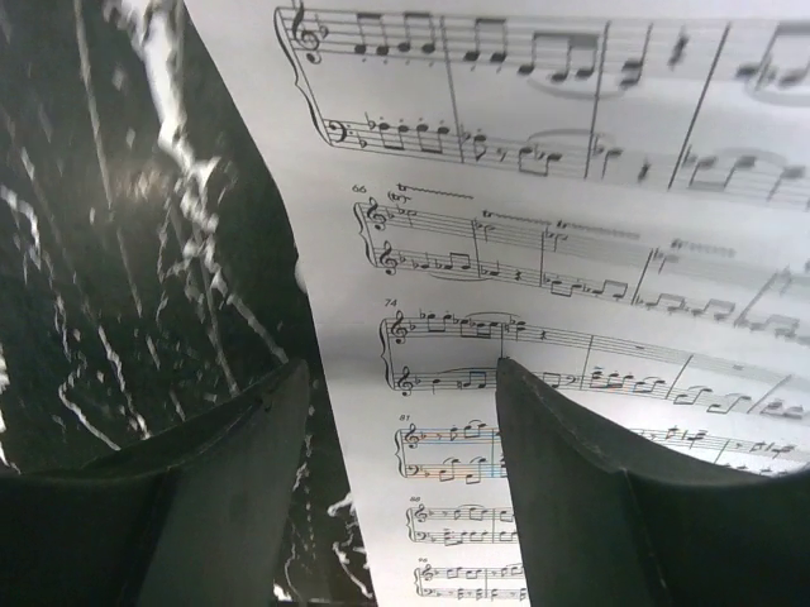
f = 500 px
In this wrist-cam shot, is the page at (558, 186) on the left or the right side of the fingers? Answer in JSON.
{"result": "right"}

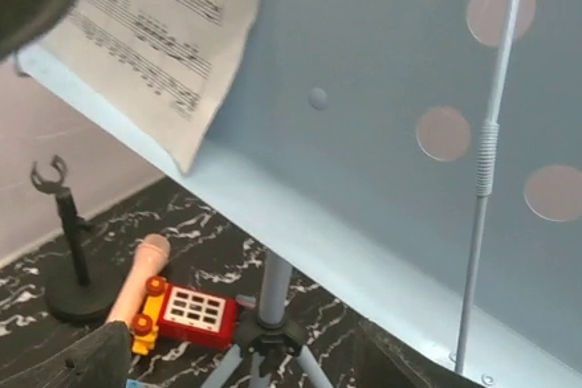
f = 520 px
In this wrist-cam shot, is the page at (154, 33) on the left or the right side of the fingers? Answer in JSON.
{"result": "left"}

